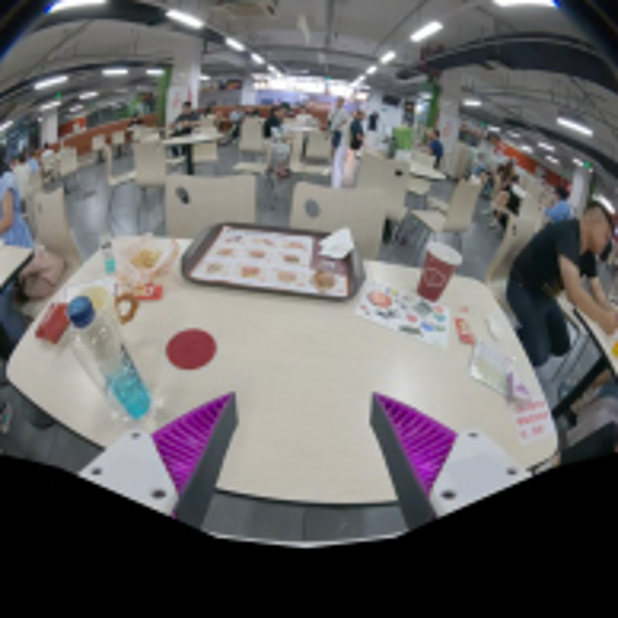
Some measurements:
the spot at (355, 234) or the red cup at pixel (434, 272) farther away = spot at (355, 234)
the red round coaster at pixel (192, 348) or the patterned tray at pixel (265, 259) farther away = patterned tray
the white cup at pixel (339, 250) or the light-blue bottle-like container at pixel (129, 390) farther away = white cup
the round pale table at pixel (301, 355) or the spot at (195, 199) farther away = spot at (195, 199)
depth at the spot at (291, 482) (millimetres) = 307
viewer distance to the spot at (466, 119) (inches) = 200.4
